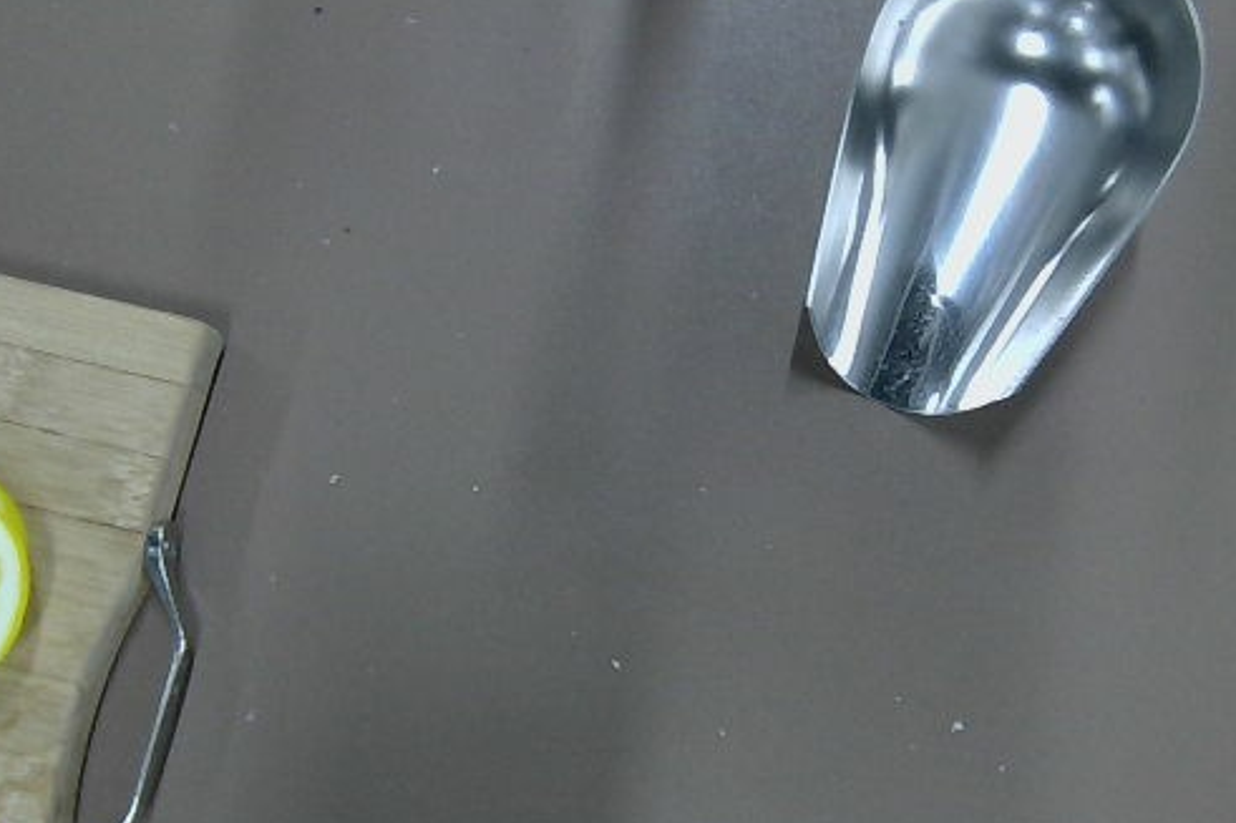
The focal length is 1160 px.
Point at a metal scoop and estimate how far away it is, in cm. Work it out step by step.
Pixel: (1008, 164)
Endpoints: (861, 63), (1163, 183)
Span in pixels = √((1163 - 861)² + (183 - 63)²) = 325 px
True span ≈ 9.4 cm
Depth = focal length × true span / span in pixels = 1160 × 9.4 / 325 = 33.6 cm
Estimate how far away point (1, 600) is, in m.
0.318
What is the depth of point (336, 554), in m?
0.352
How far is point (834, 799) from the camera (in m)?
0.342
